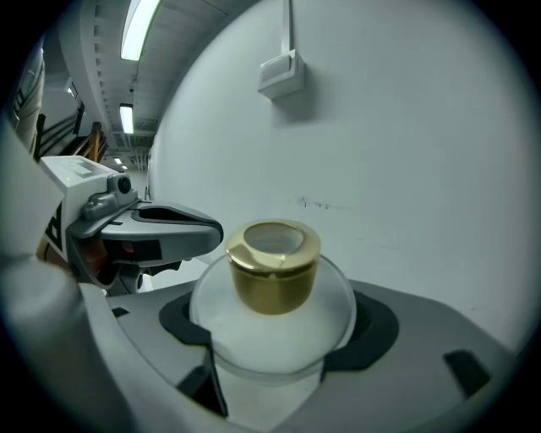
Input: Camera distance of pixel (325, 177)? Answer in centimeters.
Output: Seen from the camera, pixel (325, 177) lies at a depth of 19.3 centimeters.
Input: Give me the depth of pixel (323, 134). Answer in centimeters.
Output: Looking through the camera, pixel (323, 134) is about 18.2 centimeters away.
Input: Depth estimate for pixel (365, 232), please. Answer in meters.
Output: The z-distance from the camera to pixel (365, 232) is 0.167 meters.
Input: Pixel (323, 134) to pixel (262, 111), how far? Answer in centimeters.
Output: The real-world distance between pixel (323, 134) and pixel (262, 111) is approximately 16.5 centimeters.
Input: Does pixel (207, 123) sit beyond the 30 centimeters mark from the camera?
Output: yep
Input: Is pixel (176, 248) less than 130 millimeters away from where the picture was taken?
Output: yep
